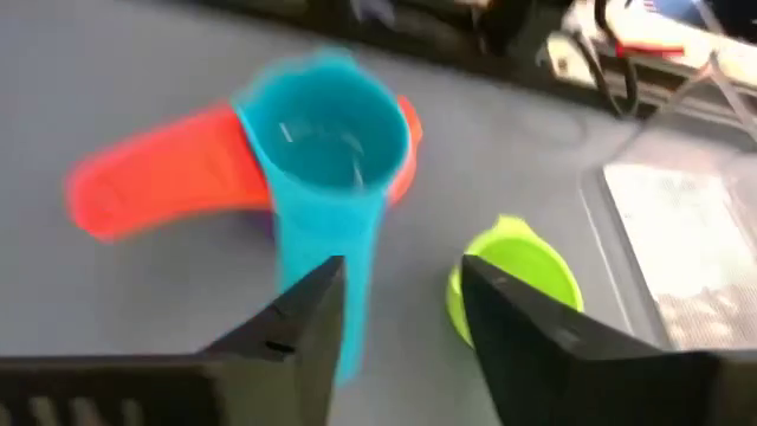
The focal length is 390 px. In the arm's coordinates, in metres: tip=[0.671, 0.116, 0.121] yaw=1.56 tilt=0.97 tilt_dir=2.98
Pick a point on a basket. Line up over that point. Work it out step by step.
Basket: at (679, 237)
Going straight down, the gripper lands at: (356, 357)
Error right in the picture ≈ 0.230 m
Error up in the picture ≈ 0.092 m
Picture right, in the arm's axes = (cos(yaw), sin(yaw)) = (cos(1.56), sin(1.56)) = (0.011, 1.000)
Picture up, in the arm's axes = (-sin(yaw), cos(yaw)) = (-1.000, 0.011)
Move = error right * picture right + error up * picture up = 0.230 * (0.011, 1.000) + 0.092 * (-1.000, 0.011) = (-0.089, 0.231) m
Target = tip + move = (0.671, 0.116) + (-0.089, 0.231) = (0.582, 0.347) m
Distance to move = sqrt((-0.089)^2 + 0.231^2) = 0.248 m
Lined up before moving (within 0.02 m)? 0.248 >= 0.02, so no
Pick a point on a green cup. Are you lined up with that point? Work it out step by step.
Green cup: at (522, 257)
Going straight down, the gripper lands at: (356, 357)
Error right in the picture ≈ 0.084 m
Error up in the picture ≈ 0.050 m
Picture right, in the arm's axes = (cos(yaw), sin(yaw)) = (cos(1.56), sin(1.56)) = (0.011, 1.000)
Picture up, in the arm's axes = (-sin(yaw), cos(yaw)) = (-1.000, 0.011)
Move = error right * picture right + error up * picture up = 0.084 * (0.011, 1.000) + 0.050 * (-1.000, 0.011) = (-0.049, 0.085) m
Target = tip + move = (0.671, 0.116) + (-0.049, 0.085) = (0.622, 0.201) m
Distance to move = sqrt((-0.049)^2 + 0.085^2) = 0.098 m
Lined up (within 0.02 m)? 0.098 >= 0.02, so no
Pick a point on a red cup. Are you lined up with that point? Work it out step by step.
Red cup: at (155, 175)
Going straight down, the gripper lands at: (356, 357)
Error right in the picture ≈ -0.090 m
Error up in the picture ≈ 0.046 m
Picture right, in the arm's axes = (cos(yaw), sin(yaw)) = (cos(1.56), sin(1.56)) = (0.011, 1.000)
Picture up, in the arm's axes = (-sin(yaw), cos(yaw)) = (-1.000, 0.011)
Move = error right * picture right + error up * picture up = -0.090 * (0.011, 1.000) + 0.046 * (-1.000, 0.011) = (-0.047, -0.089) m
Target = tip + move = (0.671, 0.116) + (-0.047, -0.089) = (0.624, 0.027) m
Distance to move = sqrt((-0.047)^2 + (-0.089)^2) = 0.101 m
Lined up (within 0.02 m)? 0.101 >= 0.02, so no
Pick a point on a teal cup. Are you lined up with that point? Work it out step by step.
Teal cup: at (324, 128)
Going straight down, the gripper lands at: (356, 357)
Error right in the picture ≈ -0.028 m
Error up in the picture ≈ 0.094 m
Picture right, in the arm's axes = (cos(yaw), sin(yaw)) = (cos(1.56), sin(1.56)) = (0.011, 1.000)
Picture up, in the arm's axes = (-sin(yaw), cos(yaw)) = (-1.000, 0.011)
Move = error right * picture right + error up * picture up = -0.028 * (0.011, 1.000) + 0.094 * (-1.000, 0.011) = (-0.094, -0.027) m
Target = tip + move = (0.671, 0.116) + (-0.094, -0.027) = (0.577, 0.089) m
Distance to move = sqrt((-0.094)^2 + (-0.027)^2) = 0.098 m
Lined up (within 0.02 m)? 0.098 >= 0.02, so no
